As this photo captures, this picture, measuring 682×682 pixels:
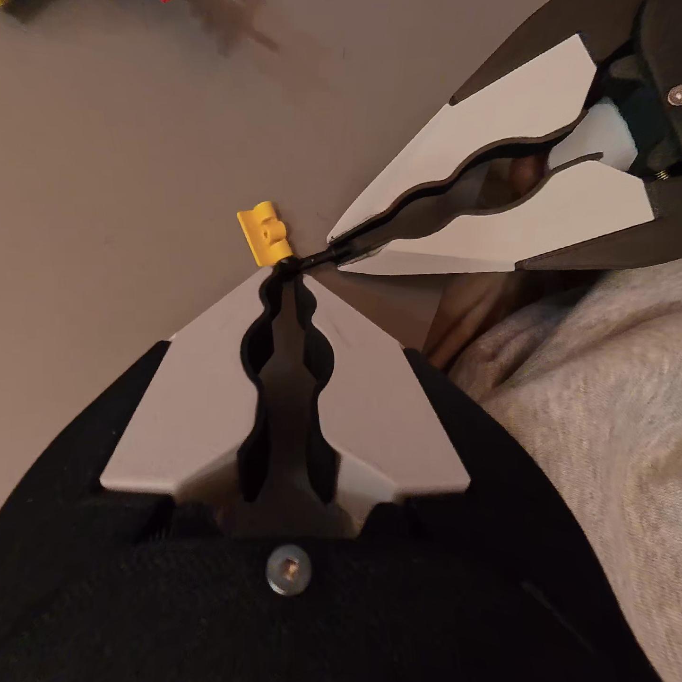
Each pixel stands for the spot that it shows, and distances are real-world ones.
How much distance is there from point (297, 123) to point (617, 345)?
15.4 cm

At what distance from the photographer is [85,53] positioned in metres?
0.13

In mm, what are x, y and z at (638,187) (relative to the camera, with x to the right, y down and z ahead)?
(91, -49, 128)

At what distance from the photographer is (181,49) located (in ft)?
0.47

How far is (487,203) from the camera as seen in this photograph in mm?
214

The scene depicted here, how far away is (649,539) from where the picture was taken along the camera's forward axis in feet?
0.42

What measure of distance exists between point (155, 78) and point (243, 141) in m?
0.04

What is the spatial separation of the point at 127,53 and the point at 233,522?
0.601 ft

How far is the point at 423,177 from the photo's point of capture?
0.14 m

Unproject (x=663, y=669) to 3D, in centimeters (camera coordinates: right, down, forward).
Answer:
(8.3, 8.6, 12.0)

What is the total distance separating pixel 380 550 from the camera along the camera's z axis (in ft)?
0.18

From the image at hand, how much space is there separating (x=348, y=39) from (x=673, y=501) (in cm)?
22.9

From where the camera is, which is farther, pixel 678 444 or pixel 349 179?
pixel 349 179

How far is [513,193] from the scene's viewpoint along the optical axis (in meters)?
0.18

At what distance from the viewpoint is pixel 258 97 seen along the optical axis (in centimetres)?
15.8

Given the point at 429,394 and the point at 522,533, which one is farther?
the point at 429,394

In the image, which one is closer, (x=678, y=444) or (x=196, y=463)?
(x=196, y=463)
